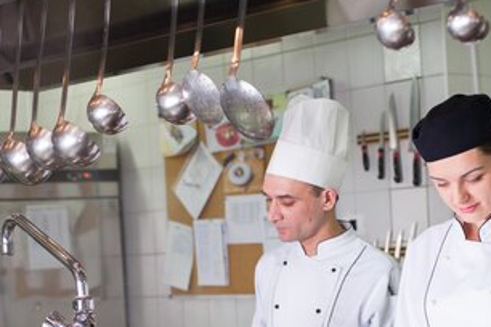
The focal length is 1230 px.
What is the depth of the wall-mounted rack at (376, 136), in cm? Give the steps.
Edges: (355, 139), (410, 133)
True size across the view ~ 23.5 cm
Apparent size = sqrt((410 - 355)**2 + (139 - 133)**2) = 55 px
Depth = focal length * true size / apparent size = 1230 * 23.5 / 55 = 525.5 cm
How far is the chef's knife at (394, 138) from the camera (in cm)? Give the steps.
Edges: (389, 94), (399, 183)
True size across the view ~ 37.3 cm
Apparent size = sqrt((399 - 389)**2 + (183 - 94)**2) = 90 px
Depth = focal length * true size / apparent size = 1230 * 37.3 / 90 = 509.8 cm
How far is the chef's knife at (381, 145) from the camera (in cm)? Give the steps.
Edges: (382, 113), (380, 179)
True size across the view ~ 28.0 cm
Apparent size = sqrt((382 - 380)**2 + (179 - 113)**2) = 66 px
Depth = focal length * true size / apparent size = 1230 * 28.0 / 66 = 521.8 cm
